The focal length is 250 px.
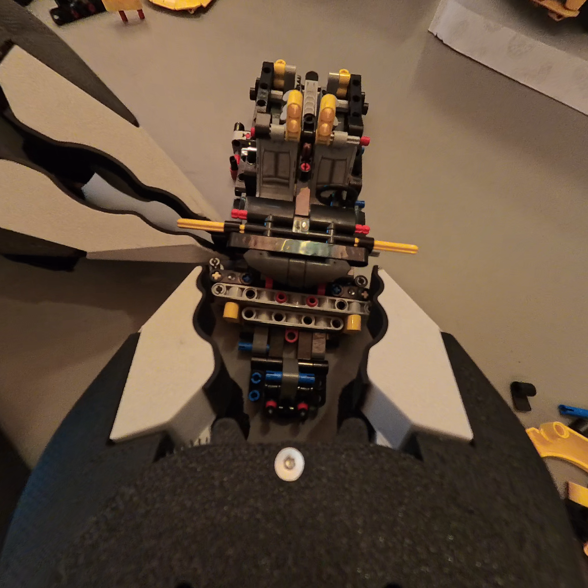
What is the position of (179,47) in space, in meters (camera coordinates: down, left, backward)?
(-0.222, 0.103, -0.222)

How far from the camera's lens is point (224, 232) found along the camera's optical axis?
125 mm

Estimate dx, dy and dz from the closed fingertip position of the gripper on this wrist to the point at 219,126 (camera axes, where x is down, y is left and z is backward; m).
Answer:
(-0.119, 0.058, -0.045)

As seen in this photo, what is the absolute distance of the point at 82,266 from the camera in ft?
0.526

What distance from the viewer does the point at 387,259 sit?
16.6 centimetres

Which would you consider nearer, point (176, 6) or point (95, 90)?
point (95, 90)

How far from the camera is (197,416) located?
0.216 feet

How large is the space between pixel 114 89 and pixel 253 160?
16.0cm

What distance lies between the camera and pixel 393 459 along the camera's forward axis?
5.0 centimetres

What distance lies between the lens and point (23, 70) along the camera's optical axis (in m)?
0.090

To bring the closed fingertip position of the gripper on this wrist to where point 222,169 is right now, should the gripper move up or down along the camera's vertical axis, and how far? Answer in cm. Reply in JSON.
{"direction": "up", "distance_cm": 7.8}

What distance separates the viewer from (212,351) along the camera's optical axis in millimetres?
80

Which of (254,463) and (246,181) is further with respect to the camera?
(246,181)

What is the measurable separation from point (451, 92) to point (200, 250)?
25.1cm

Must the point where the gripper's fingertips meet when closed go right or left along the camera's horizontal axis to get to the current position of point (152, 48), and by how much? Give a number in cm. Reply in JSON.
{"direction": "left", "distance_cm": 12.6}

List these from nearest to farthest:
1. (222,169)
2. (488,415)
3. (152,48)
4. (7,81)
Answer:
(488,415) < (7,81) < (222,169) < (152,48)

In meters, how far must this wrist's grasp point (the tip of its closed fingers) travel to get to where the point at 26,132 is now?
0.124

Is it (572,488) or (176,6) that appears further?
(176,6)

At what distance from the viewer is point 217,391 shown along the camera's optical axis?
0.071m

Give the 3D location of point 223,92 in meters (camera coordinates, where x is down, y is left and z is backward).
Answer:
(-0.169, 0.059, -0.207)

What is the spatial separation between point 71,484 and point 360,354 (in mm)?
129

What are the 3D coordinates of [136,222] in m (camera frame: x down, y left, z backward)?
(-0.032, 0.071, -0.111)

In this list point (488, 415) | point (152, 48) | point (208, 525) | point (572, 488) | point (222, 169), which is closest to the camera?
point (208, 525)

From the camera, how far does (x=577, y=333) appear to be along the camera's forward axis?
0.500 feet

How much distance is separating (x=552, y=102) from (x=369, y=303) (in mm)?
258

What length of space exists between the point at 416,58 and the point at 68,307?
13.44 inches

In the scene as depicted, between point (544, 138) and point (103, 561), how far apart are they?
0.327m
